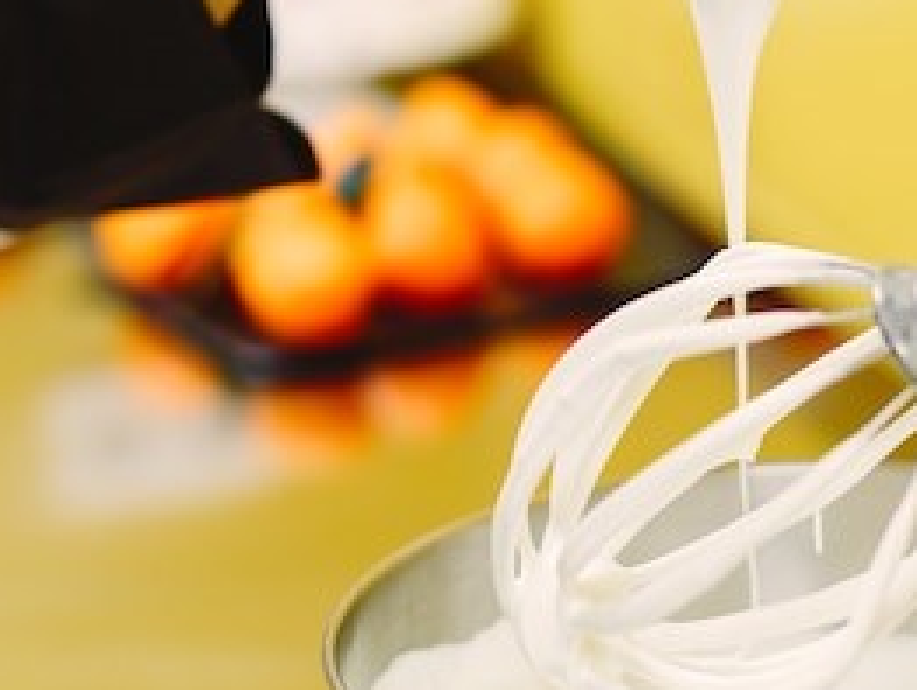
the orange fruit at (302, 267) depth estimate	1.87 metres
viewer distance to the black tray	1.89 metres
the orange fruit at (302, 267) → the black tray at (435, 330) length	0.06 metres
width (the orange fruit at (302, 267))	0.07 metres
